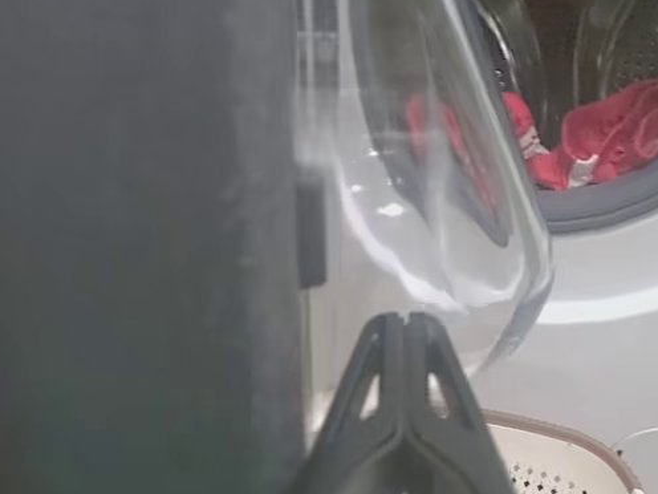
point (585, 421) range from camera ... 0.610m
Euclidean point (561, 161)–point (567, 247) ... 0.088m
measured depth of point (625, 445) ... 0.610m
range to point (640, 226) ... 0.521m
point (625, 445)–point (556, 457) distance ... 0.092m
